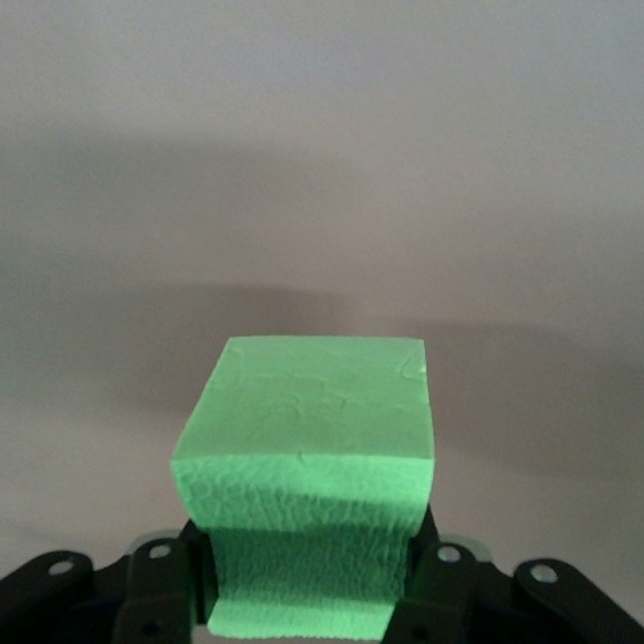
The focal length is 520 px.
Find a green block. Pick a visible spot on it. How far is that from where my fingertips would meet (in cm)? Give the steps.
Where the fingertips would meet: at (317, 524), depth: about 16.4 cm
Green block: at (302, 462), depth: about 11.9 cm
Forward = object depth - fingertip depth = 11.9 - 16.4 = -4.5 cm
Right of the fingertips: about -0.1 cm
Down from the fingertips: about -3.2 cm
Distance = sqrt(forward^2 + right^2 + down^2) = sqrt((-4.5)^2 + (-0.1)^2 + (-3.2)^2) = 5.5 cm
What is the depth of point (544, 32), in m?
0.191
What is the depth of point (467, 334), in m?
0.246
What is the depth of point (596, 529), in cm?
29.0
